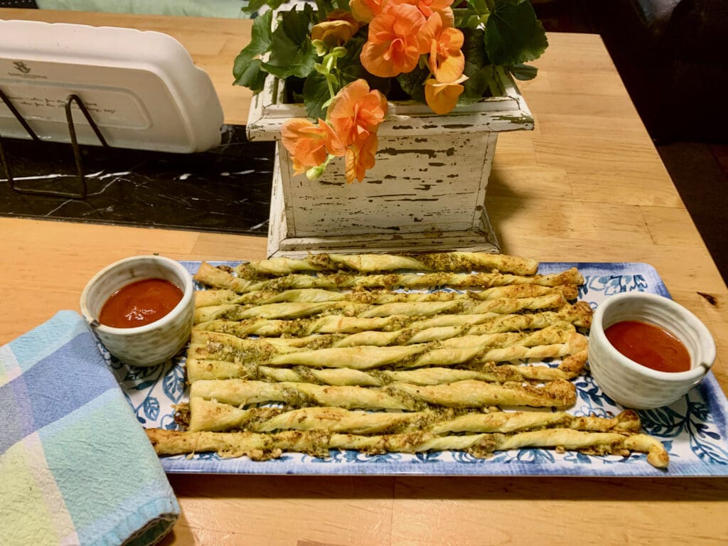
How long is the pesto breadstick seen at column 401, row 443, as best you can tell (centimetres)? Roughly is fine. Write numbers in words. twenty-nine centimetres
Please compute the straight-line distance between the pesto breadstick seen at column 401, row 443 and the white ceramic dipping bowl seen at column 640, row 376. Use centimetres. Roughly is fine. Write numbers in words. fourteen centimetres
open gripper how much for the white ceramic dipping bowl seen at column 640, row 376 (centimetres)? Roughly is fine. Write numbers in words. seven centimetres
